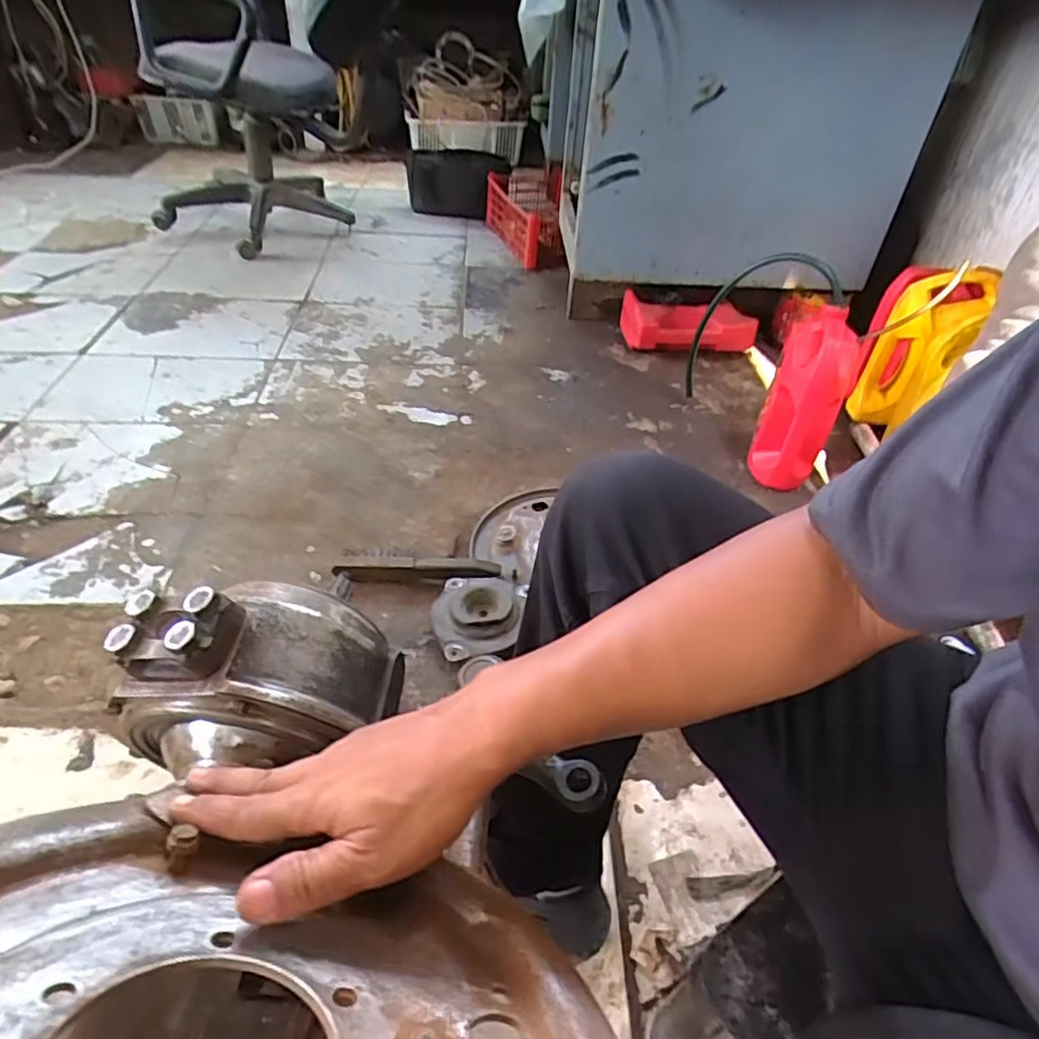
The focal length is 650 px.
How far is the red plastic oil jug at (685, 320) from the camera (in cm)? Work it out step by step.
Edges: (619, 318), (756, 335)
True size ~ 29.4 cm
Size in the image = sqrt((756 - 619)**2 + (335 - 318)**2) = 138 px
Distance = focal length * true size / size in the image = 650 * 29.4 / 138 = 138.5 cm
